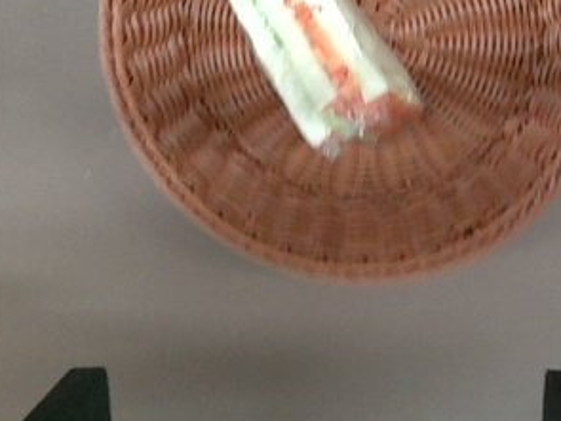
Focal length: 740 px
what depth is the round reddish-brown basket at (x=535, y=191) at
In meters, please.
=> 0.422
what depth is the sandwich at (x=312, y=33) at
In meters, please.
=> 0.363
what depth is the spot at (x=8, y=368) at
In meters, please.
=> 0.586
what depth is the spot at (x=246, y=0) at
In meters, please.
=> 0.399
